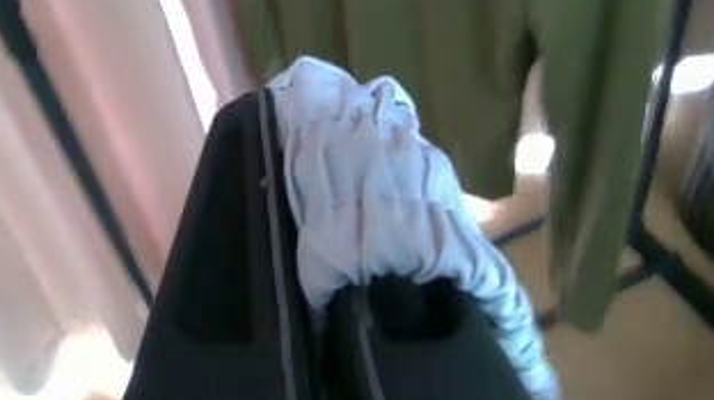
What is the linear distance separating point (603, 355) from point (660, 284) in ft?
0.503

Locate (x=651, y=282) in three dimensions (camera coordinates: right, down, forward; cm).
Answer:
(43.9, 12.2, 123.1)

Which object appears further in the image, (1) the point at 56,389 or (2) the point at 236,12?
(1) the point at 56,389

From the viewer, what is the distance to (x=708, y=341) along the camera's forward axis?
117.3 cm

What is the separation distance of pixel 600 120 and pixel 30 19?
52.7 centimetres

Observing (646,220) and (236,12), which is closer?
(236,12)

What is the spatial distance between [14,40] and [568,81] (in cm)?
44.7

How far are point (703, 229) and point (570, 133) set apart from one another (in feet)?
2.044

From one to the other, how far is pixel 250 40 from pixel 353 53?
0.130 m

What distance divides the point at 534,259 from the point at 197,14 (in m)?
0.713

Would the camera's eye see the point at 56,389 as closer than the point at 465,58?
No

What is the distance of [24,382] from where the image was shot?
107.1cm

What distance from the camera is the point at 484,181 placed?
0.760m

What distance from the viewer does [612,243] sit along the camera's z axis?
745mm

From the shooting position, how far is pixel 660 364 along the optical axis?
1.159 metres

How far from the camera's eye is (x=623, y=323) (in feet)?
3.924

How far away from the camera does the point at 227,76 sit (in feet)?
2.731

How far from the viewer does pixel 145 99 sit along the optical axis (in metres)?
0.807

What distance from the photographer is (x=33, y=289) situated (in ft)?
3.112

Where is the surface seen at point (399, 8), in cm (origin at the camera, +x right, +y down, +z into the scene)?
(3.3, -16.0, 62.0)

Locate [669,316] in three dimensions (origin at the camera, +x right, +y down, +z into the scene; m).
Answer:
(0.451, 0.168, 1.199)
